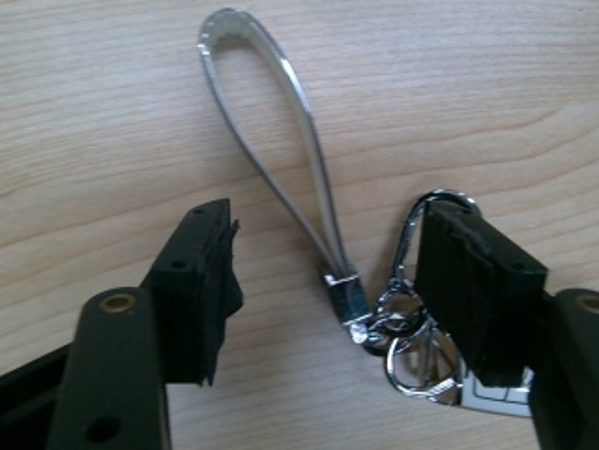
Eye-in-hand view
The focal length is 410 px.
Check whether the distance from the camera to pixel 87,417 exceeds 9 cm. Nope
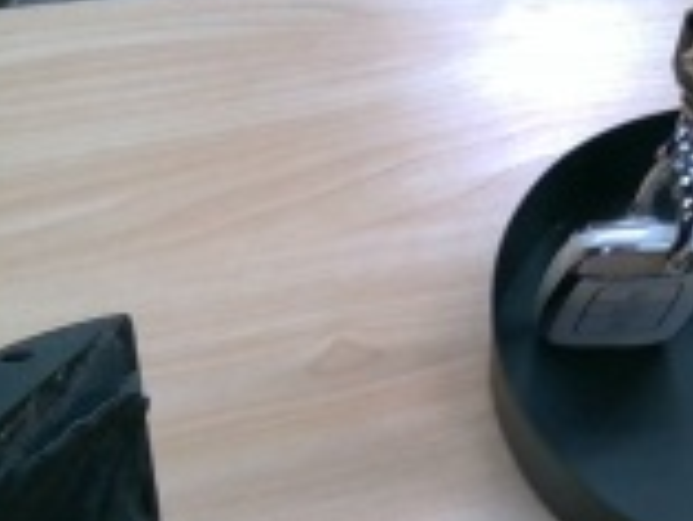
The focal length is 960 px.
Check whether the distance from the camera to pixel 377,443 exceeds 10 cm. Yep
